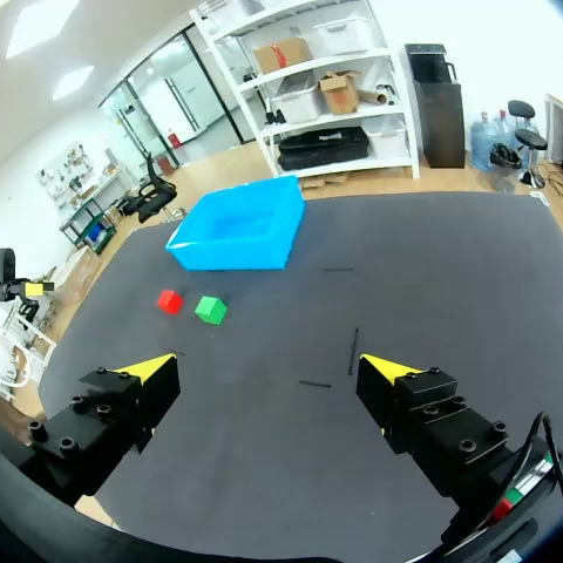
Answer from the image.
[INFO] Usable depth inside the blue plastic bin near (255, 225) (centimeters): 7
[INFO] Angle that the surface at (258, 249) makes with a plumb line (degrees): 2
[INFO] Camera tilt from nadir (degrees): 44
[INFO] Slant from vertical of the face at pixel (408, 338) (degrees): 90
